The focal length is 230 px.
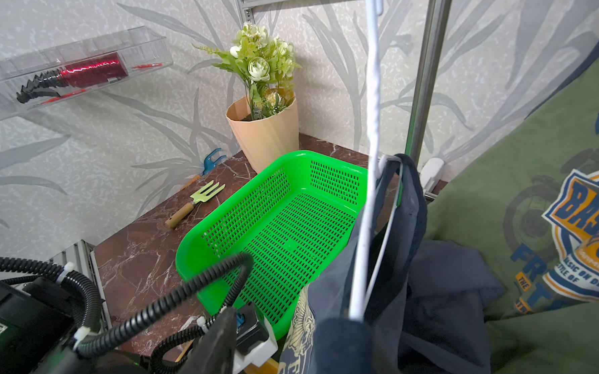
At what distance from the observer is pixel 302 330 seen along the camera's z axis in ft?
0.58

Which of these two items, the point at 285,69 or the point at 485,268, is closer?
the point at 485,268

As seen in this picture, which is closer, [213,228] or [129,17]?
[213,228]

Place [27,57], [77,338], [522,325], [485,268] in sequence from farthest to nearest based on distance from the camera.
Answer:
[27,57] > [485,268] > [522,325] > [77,338]

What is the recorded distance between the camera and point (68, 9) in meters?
0.46

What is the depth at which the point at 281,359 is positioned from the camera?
66 millimetres

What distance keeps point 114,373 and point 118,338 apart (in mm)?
32

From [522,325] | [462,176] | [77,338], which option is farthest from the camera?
[462,176]

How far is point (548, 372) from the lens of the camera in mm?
223

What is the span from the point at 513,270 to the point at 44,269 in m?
0.51

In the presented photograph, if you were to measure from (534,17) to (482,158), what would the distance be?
0.20 m

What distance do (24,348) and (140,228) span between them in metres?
0.53

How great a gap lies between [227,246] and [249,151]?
24.9 cm

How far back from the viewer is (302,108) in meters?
0.80

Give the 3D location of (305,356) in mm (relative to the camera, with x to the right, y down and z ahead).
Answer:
(2, 47, 67)

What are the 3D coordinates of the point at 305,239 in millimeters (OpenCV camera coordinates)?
(11, 107, 491)

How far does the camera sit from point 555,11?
0.35 meters

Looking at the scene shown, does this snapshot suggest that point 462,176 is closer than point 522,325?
No

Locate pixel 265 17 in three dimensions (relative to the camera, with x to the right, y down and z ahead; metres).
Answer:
(-0.108, -0.481, 0.691)

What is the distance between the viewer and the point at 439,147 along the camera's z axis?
559 millimetres

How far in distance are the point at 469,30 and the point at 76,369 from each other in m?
0.63

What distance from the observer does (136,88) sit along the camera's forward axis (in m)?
0.59

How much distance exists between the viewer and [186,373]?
0.06 m
